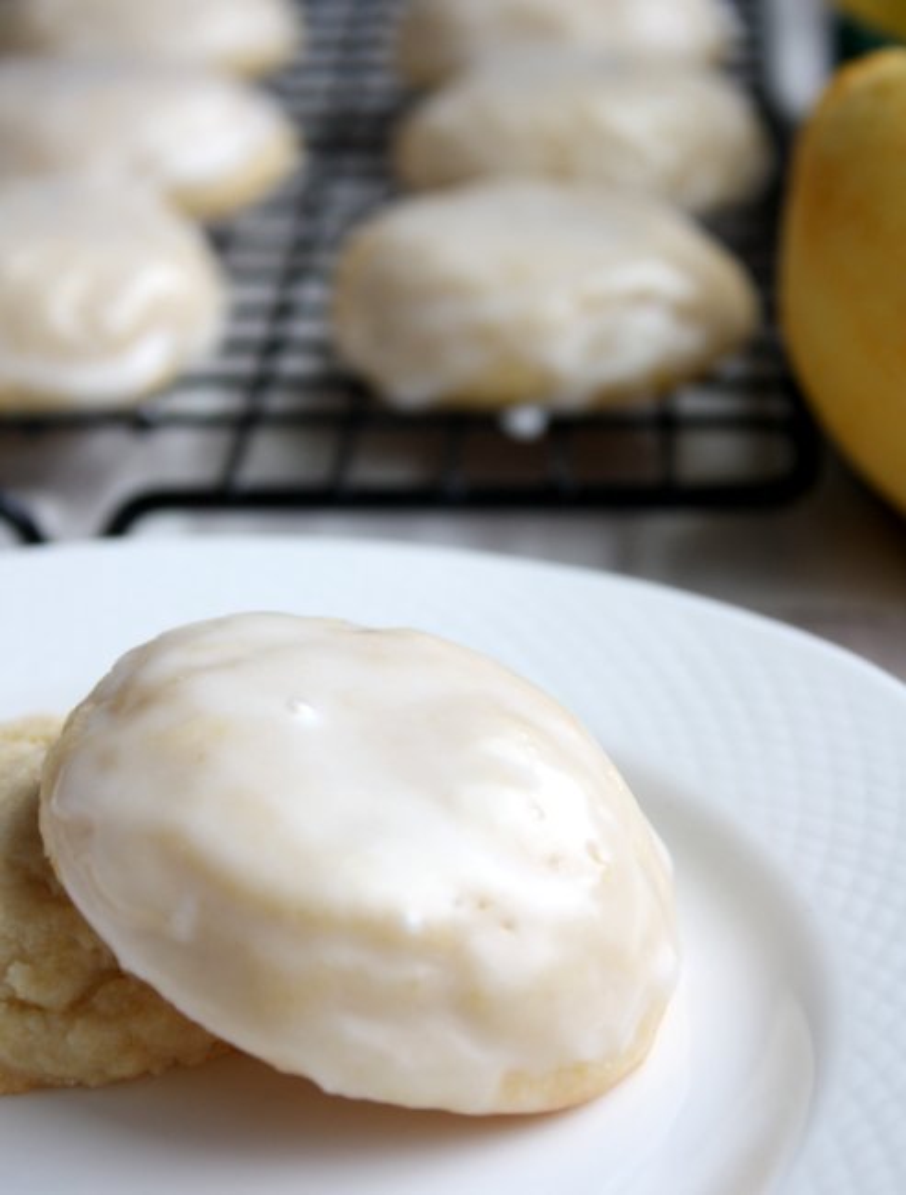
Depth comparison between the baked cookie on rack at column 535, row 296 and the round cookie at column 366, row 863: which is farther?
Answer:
baked cookie on rack
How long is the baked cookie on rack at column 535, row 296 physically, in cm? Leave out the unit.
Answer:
6.5
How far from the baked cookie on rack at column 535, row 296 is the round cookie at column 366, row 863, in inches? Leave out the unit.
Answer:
7.4
